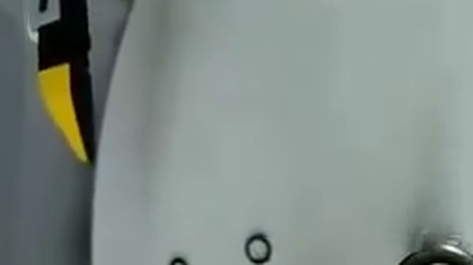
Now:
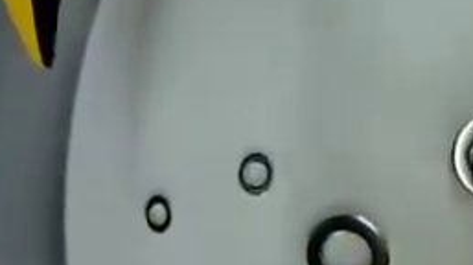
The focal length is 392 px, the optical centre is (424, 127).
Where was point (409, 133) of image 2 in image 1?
[372, 225]
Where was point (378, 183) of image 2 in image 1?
[349, 261]
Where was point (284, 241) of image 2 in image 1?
out of view
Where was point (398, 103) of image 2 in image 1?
[365, 202]
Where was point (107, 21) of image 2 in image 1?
[119, 97]
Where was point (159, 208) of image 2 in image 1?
out of view
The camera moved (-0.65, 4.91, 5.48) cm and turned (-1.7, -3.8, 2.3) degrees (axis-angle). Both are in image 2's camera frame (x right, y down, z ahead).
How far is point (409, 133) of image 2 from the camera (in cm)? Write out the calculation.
Match in image 1: (372, 225)
Lens distortion: small
Corrected for the turn = (372, 225) rotated by (1.7, 3.8, -2.3) degrees = (402, 214)
Parallax in y = 214 - 133 = 81 px
Pixels from centre = 214 - 127 = 87 px
Depth = (focal length · move down - pixels from centre · move ahead) / parallax = (392 · 4.91 - 87 · 5.48) / 81 = (1924.72 - 476.76) / 81 = 1447.96 / 81 = 17.9 cm
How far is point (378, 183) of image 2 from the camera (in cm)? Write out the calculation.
Match in image 1: (349, 261)
Lens distortion: too large to triangulate
Estimated depth ≈ 16.6 cm
